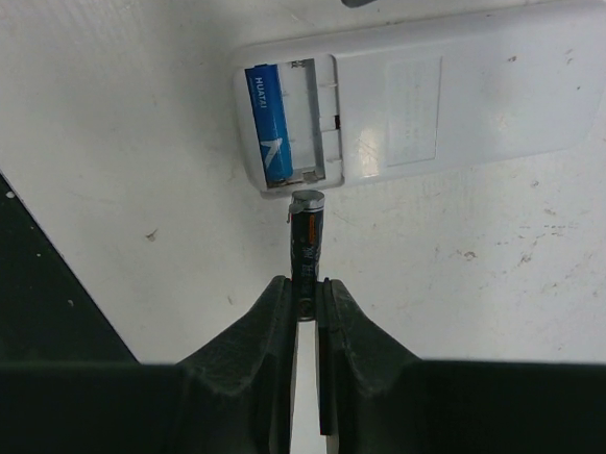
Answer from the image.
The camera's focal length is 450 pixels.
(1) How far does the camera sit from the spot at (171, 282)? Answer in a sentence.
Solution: From the look of it, the spot at (171, 282) is 205 millimeters from the camera.
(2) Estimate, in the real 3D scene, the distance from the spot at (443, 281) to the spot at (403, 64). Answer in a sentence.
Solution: The Euclidean distance from the spot at (443, 281) to the spot at (403, 64) measures 128 millimeters.
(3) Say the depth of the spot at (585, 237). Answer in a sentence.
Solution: The camera sees the spot at (585, 237) at a depth of 231 millimeters.
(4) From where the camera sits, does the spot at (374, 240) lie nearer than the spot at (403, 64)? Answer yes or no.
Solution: no
